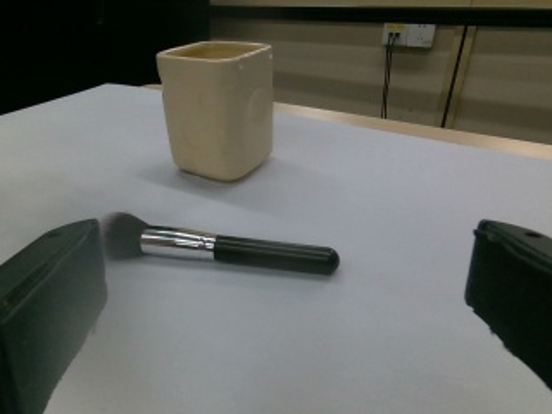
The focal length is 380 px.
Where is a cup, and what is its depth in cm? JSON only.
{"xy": [214, 73], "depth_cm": 28.9}
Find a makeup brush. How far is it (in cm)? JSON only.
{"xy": [137, 238], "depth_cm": 25.5}
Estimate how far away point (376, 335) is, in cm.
20.0
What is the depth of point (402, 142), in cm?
40.7
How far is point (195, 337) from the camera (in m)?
0.204
